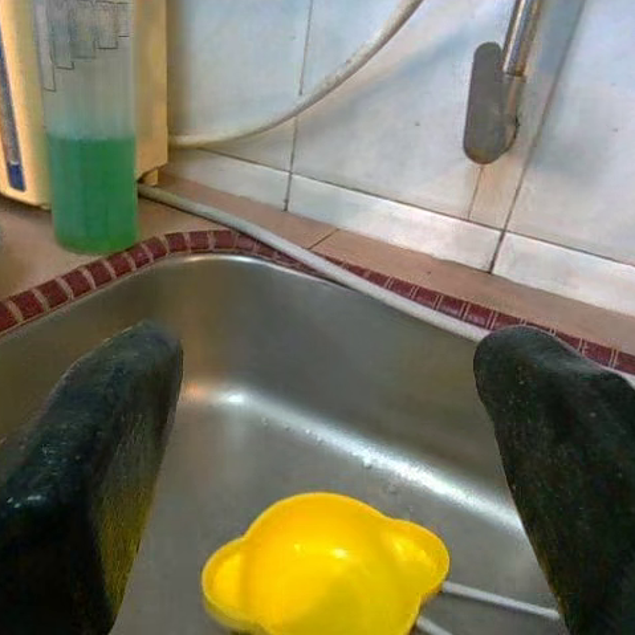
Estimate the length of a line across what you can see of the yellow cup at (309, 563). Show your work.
True size ~ 14.4 cm
Opposite edges: (206, 563), (450, 563)
Apparent size = 450 - 206 = 244 px
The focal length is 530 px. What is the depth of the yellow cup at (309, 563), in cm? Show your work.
Depth = focal length * true size / apparent size = 530 * 14.4 / 244 = 31.3 cm
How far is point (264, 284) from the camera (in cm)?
42.5
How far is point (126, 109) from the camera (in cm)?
34.5
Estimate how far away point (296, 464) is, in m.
0.425
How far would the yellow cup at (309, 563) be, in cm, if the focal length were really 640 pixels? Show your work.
Depth = focal length * true size / apparent size = 640 * 14.4 / 244 = 37.8 cm
